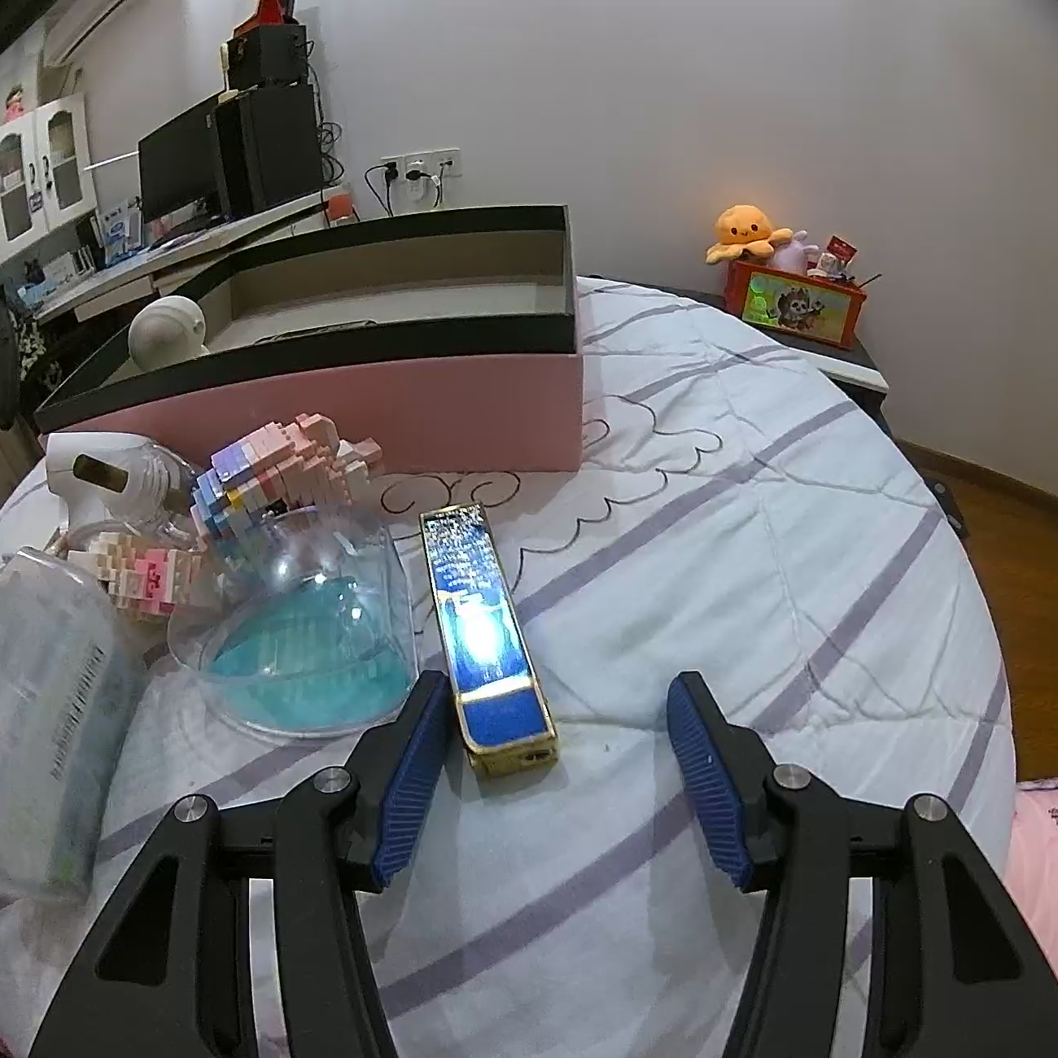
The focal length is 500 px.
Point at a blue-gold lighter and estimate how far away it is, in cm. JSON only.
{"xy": [506, 725], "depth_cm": 10.4}
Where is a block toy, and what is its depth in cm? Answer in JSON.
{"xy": [298, 465], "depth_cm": 12.5}
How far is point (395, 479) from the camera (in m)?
0.180
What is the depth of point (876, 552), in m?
0.152
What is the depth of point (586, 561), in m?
0.152
